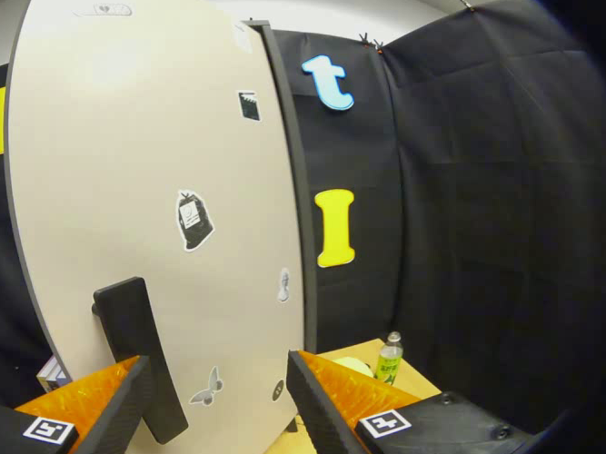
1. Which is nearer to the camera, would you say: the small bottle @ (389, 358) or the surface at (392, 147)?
the small bottle @ (389, 358)
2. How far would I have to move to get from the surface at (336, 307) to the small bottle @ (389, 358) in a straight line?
about 42.7 centimeters
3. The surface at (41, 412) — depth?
about 5.6 centimeters
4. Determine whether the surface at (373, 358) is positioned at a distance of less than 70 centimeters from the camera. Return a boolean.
false
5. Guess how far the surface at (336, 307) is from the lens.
about 106.1 centimeters
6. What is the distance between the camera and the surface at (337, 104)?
about 95.8 centimeters
